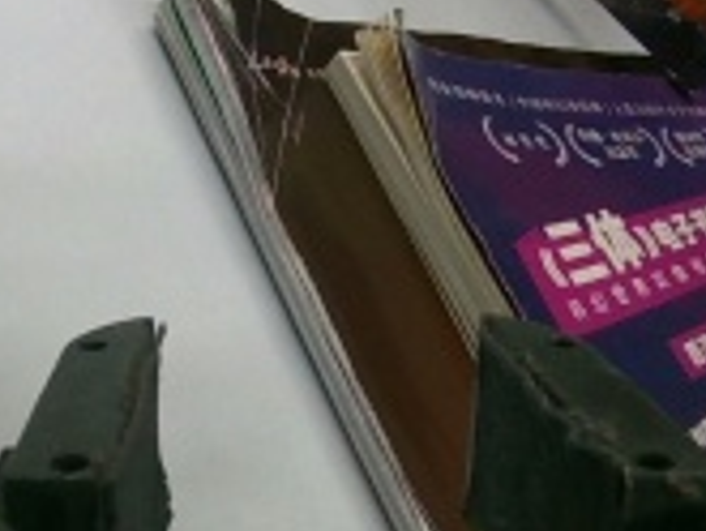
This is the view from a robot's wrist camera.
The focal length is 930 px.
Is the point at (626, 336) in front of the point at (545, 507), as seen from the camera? no
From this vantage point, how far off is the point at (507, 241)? 20.5 cm
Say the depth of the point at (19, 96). 17.9 cm
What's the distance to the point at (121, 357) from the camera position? 9.1 cm
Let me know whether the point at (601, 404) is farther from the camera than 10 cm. no
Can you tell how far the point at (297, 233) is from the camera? 18.6 cm
